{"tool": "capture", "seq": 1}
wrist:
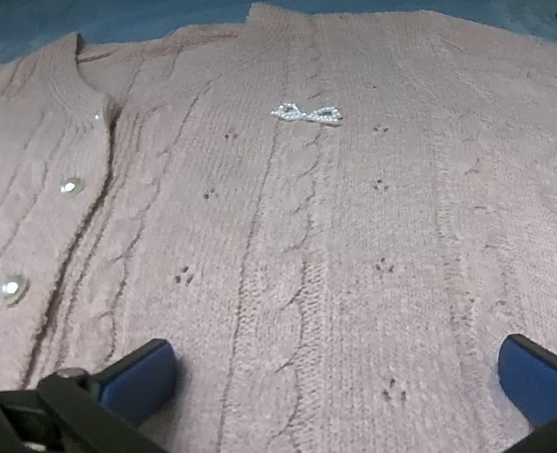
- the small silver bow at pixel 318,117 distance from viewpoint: 9.7 inches
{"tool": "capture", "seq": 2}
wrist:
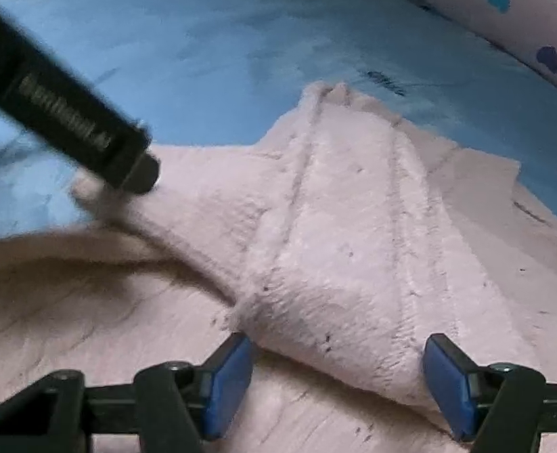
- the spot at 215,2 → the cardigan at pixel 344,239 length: 16.0 inches
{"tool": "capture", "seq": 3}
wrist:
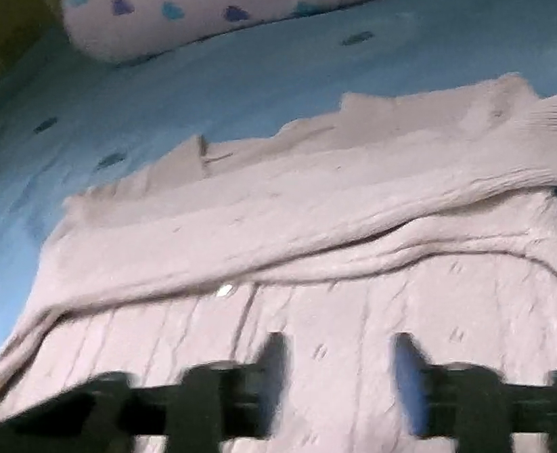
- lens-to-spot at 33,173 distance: 26.6 inches
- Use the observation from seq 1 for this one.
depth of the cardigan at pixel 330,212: 7.6 inches
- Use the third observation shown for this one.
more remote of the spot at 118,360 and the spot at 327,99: The spot at 327,99
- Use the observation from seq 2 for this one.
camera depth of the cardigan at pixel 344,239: 6.6 inches
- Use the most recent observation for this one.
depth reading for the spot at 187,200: 15.7 inches
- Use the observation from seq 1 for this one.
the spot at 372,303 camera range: 6.1 inches
